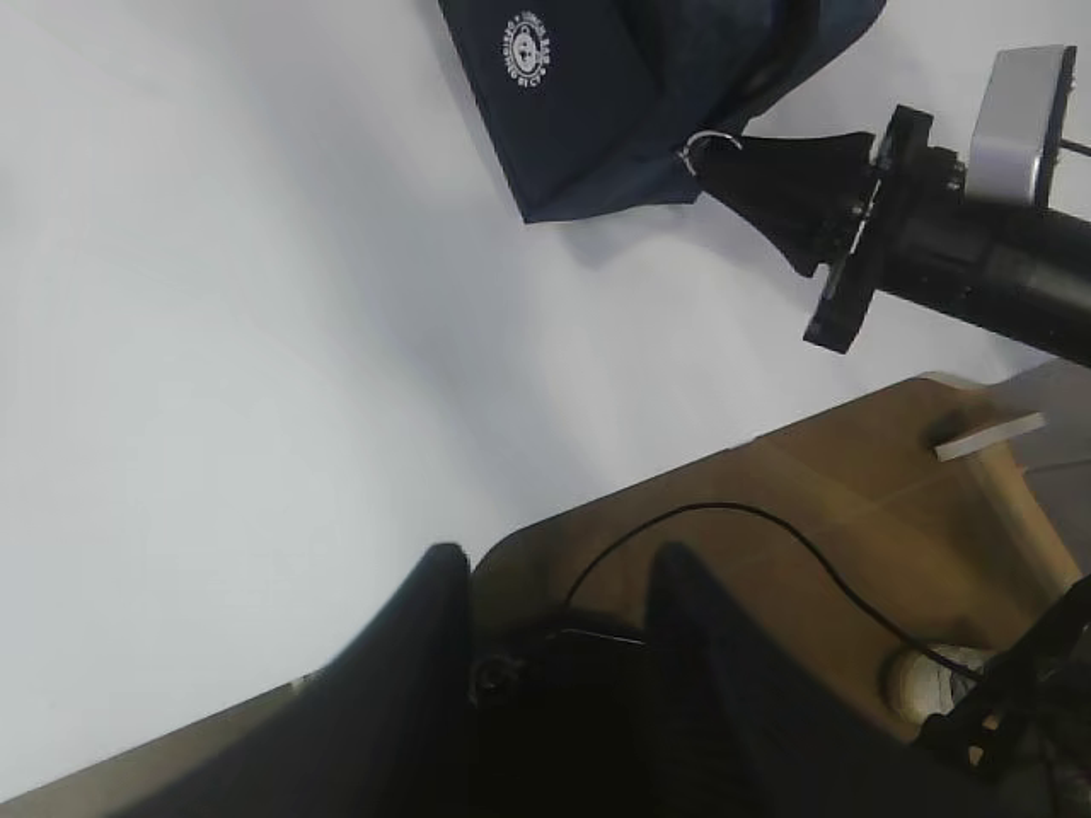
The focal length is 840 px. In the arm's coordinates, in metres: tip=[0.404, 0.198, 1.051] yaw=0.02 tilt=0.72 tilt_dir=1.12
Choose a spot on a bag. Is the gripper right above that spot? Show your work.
Bag: pixel (592, 89)
Where the gripper would land: (304, 601)
Gap right in the picture ≈ 0.100 m
Gap up in the picture ≈ 0.236 m
Picture right, in the arm's axes = (cos(yaw), sin(yaw)) = (cos(0.02), sin(0.02)) = (1.000, 0.020)
Picture up, in the arm's axes = (-sin(yaw), cos(yaw)) = (-0.020, 1.000)
Move = gap right × picture right + gap up × picture up = 0.100 × (1.000, 0.020) + 0.236 × (-0.020, 1.000) = (0.095, 0.238) m
Goal = tip + move = (0.404, 0.198) + (0.095, 0.238) = (0.499, 0.436) m
Distance to move = √(0.095² + 0.238²) = 0.256 m
Lined up (within 0.02 m)? 0.256 ≥ 0.02, so no
